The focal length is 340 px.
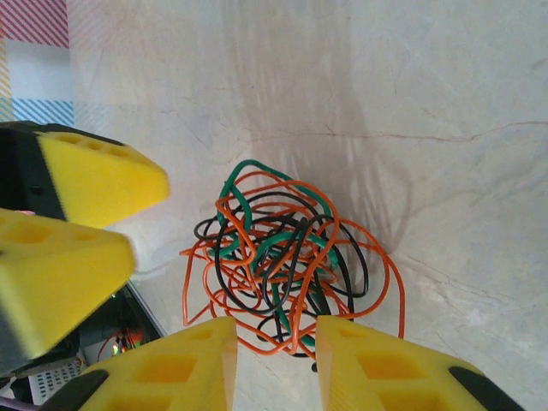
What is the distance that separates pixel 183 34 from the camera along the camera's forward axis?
0.25 meters

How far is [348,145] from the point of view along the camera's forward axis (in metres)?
0.15

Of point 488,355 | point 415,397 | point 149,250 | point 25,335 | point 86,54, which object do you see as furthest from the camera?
point 86,54

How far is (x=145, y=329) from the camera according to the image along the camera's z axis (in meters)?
0.40

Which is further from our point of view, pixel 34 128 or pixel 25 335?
pixel 34 128

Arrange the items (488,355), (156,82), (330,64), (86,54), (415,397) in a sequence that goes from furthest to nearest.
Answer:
1. (86,54)
2. (156,82)
3. (330,64)
4. (488,355)
5. (415,397)

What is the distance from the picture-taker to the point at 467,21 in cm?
11.0

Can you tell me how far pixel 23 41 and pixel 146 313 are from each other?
1.538 feet

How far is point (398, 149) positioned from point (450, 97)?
1.03 inches

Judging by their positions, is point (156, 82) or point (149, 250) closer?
point (156, 82)

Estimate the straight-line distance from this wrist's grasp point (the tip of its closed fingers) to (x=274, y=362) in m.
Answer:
0.14

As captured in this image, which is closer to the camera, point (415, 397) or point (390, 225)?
point (415, 397)

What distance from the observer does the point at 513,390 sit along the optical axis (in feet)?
0.38

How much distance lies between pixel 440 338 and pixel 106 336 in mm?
410

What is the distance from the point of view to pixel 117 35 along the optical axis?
0.35 meters

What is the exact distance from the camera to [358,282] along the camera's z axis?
0.521ft

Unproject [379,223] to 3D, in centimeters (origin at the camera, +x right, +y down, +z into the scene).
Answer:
(4.8, 0.7, 14.6)

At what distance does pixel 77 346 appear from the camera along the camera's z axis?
0.39 meters

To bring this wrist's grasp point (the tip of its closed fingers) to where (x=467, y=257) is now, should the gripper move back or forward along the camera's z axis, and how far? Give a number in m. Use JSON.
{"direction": "forward", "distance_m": 0.028}

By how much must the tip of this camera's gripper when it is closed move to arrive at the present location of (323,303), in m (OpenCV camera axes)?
(0.023, 0.010, 0.062)

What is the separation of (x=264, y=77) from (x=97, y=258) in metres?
0.13

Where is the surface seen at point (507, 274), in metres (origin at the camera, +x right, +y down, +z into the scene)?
(0.080, 0.023, 0.112)

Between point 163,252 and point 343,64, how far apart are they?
25.7 centimetres

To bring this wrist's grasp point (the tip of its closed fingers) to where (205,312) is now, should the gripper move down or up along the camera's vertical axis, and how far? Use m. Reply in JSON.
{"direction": "down", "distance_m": 0.053}

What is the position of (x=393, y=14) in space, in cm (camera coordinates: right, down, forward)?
(4.8, -7.4, 12.8)

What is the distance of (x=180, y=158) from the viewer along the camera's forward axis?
0.28 metres

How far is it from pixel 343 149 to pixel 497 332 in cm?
9.2
